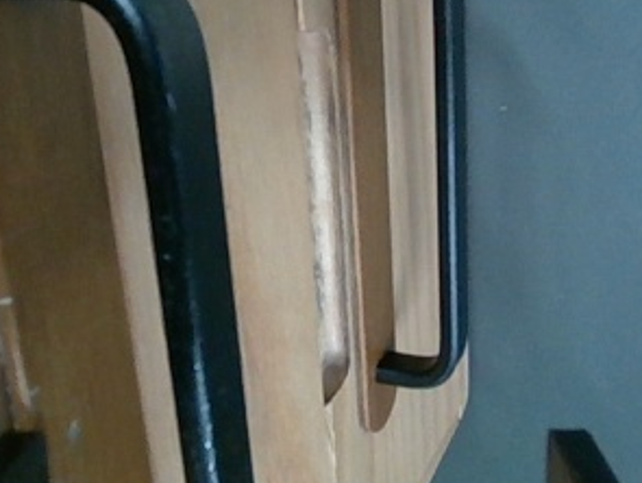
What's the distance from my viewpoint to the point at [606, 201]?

39.5 centimetres

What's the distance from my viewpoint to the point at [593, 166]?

39.1 centimetres

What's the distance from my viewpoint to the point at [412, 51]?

32.1 centimetres

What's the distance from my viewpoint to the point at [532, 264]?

42.5 centimetres

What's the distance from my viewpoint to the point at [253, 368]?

23.9 centimetres

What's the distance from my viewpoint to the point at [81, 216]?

15.7 centimetres

